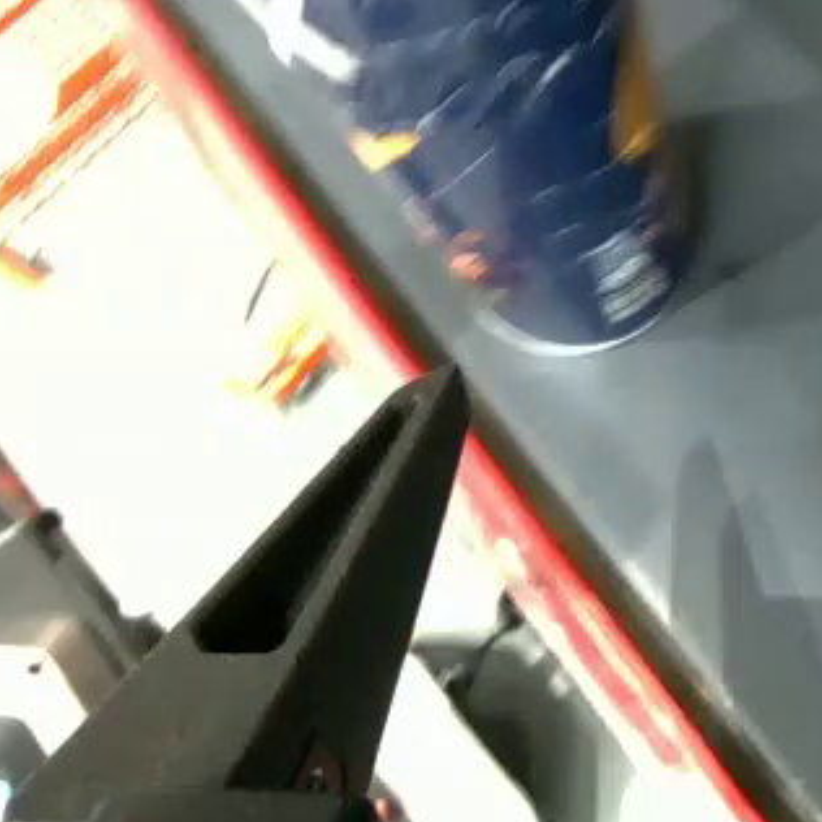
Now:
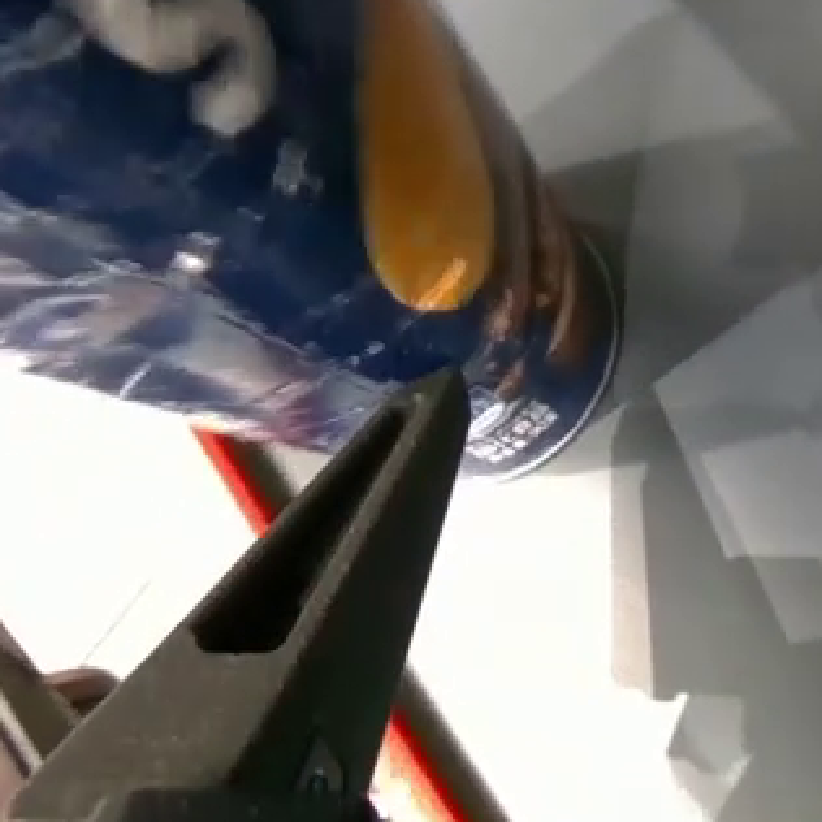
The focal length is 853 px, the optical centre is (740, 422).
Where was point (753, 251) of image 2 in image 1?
[806, 180]
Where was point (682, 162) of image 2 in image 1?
[751, 121]
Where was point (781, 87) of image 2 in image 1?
out of view
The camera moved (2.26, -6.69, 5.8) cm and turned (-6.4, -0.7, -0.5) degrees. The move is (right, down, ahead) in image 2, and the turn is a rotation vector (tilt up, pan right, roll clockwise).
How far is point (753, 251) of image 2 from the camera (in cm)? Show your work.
Match in image 1: (806, 180)
Lens distortion: small
Without the rotation = (806, 180) rotated by (6.4, 0.7, 0.5) degrees = (822, 74)
Disparity in y = 74 - 251 = -177 px
Pixels from centre = 74 - 422 = -348 px
Depth = (focal length * move down - pixels from centre * move ahead) / disparity = (853 * (-6.69) - (-348) * 5.8) / (-177) = (-5706.57 - (-2018.4)) / (-177) = -3688.17 / (-177) = 20.8 cm
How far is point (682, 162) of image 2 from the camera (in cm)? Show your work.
Match in image 1: (751, 121)
Lens distortion: small
Without the rotation = (751, 121) rotated by (6.4, 0.7, 0.5) degrees = (765, 9)
Disparity in y = 9 - 162 = -153 px
Pixels from centre = 9 - 422 = -413 px
Depth = (focal length * move down - pixels from centre * move ahead) / disparity = (853 * (-6.69) - (-413) * 5.8) / (-153) = (-5706.57 - (-2395.4)) / (-153) = -3311.17 / (-153) = 21.6 cm
